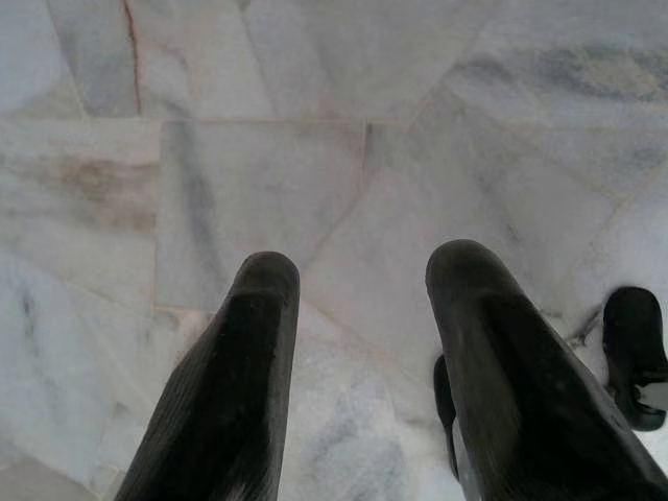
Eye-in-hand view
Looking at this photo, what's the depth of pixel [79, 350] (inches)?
28.1 in
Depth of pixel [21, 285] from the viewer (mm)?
737 mm
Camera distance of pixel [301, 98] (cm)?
64.8 cm
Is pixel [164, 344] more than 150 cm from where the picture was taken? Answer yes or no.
no
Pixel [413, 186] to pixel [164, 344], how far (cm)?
46.6 cm
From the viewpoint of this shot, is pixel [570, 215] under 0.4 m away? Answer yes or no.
no
